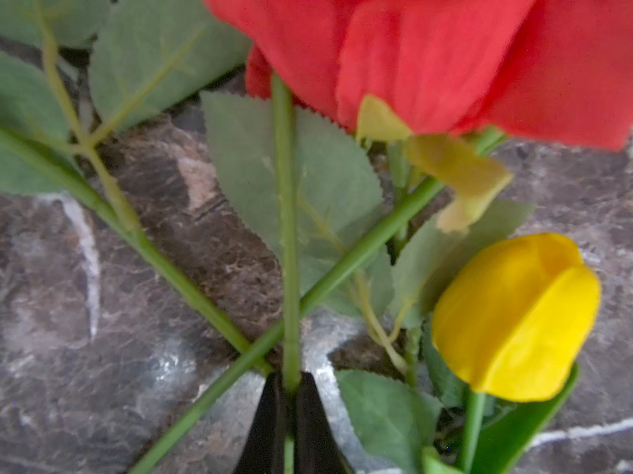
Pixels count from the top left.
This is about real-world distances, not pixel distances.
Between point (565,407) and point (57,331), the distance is 0.210 meters.
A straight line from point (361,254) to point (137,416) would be 0.100 meters long.
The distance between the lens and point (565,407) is 0.133 meters.
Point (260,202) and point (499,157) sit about 0.084 meters from each other.
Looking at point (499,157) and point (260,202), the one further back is point (499,157).
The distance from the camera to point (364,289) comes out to 0.085 meters.
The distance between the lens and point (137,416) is 0.093 meters.
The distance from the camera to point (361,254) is 0.076 meters.
